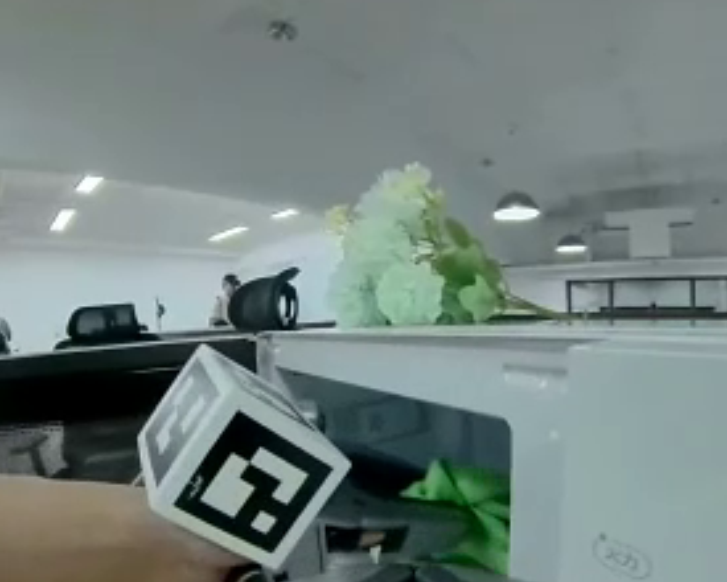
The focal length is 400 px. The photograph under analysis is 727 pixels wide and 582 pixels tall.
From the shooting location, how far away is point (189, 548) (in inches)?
6.70

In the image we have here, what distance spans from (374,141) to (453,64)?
42.80 inches

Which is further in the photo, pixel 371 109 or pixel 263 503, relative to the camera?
pixel 371 109

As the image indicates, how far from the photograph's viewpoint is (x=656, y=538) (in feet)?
0.188

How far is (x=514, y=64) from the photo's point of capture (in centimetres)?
347.2

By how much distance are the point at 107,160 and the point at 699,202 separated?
7.080 m

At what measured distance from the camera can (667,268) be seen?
5.946 m

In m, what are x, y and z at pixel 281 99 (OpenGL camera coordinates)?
(-0.719, 1.659, -3.402)

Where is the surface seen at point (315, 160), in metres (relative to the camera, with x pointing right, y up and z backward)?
(-0.468, 1.271, -3.905)

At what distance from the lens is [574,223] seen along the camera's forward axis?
6.116 metres

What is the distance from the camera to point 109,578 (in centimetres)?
15.7

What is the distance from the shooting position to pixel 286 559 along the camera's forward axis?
16.3 cm

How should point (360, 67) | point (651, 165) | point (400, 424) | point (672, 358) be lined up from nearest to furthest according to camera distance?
point (672, 358) → point (400, 424) → point (360, 67) → point (651, 165)

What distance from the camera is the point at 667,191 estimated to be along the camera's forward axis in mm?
4802

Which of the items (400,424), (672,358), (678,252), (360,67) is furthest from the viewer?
(678,252)

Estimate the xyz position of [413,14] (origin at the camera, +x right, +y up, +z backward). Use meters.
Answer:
(0.353, 2.298, -3.065)

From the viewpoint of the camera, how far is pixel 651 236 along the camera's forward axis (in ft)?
17.032

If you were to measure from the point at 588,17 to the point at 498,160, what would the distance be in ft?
7.370

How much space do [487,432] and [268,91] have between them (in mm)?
3519

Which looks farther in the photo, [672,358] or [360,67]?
[360,67]

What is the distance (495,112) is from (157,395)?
4.562 meters

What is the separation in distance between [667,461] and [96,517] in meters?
0.241

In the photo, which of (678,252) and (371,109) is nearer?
(371,109)
